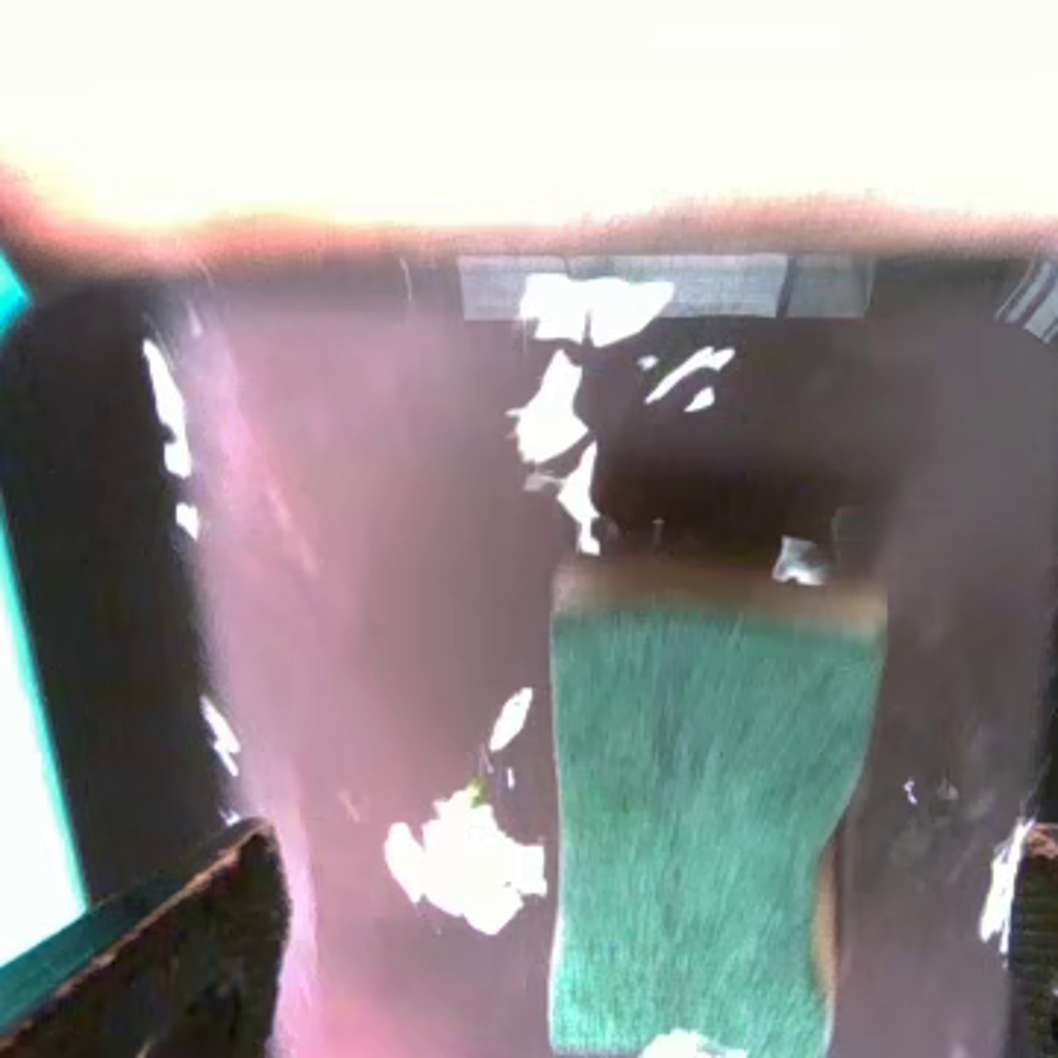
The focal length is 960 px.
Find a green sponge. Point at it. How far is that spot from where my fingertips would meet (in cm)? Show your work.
Where the fingertips would meet: pixel (641, 875), depth ≈ 9.5 cm
Green sponge: pixel (715, 662), depth ≈ 15.7 cm
Forward = object depth - fingertip depth = 15.7 - 9.5 = 6.2 cm
Right of the fingertips ≈ 1.2 cm
Down from the fingertips ≈ -1.2 cm
Distance = sqrt(forward^2 + right^2 + down^2) = sqrt(6.2^2 + 1.2^2 + (-1.2)^2) = 6.4 cm
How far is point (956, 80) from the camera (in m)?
0.156
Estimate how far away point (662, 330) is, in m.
0.171
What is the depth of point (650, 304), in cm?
16.9
